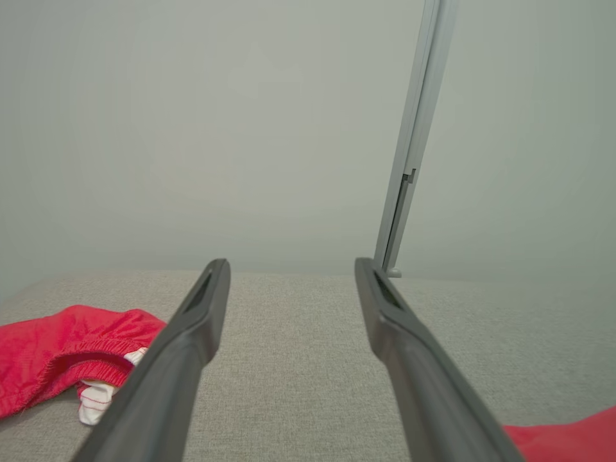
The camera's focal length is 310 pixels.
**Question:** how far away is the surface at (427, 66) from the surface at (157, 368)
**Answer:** In the real scene, the surface at (157, 368) and the surface at (427, 66) are separated by 761 mm, point to point.

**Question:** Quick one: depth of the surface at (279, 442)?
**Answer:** The estimated depth of the surface at (279, 442) from the camera is 227 mm.

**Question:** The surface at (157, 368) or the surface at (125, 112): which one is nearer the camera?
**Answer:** Comparing how far the surface at (157, 368) and the surface at (125, 112) are from the camera, the nearer is the surface at (157, 368).

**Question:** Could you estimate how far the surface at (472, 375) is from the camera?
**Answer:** Relative to the camera, the surface at (472, 375) sits at a depth of 308 mm.

